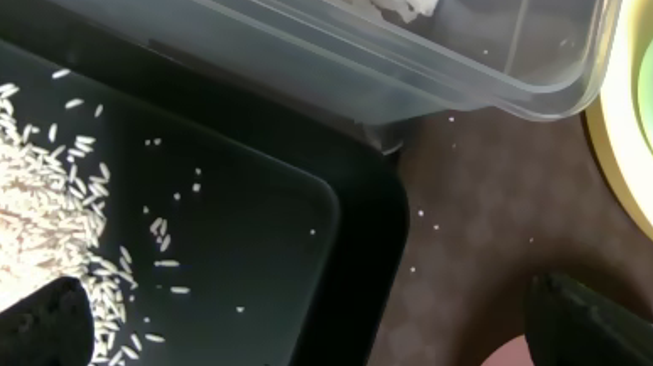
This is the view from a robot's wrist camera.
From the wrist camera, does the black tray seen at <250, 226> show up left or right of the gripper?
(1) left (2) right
(1)
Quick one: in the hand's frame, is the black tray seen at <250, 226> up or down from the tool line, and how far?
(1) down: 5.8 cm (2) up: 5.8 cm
(1)
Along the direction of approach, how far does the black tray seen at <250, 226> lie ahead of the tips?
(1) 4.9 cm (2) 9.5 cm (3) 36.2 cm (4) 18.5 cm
(2)
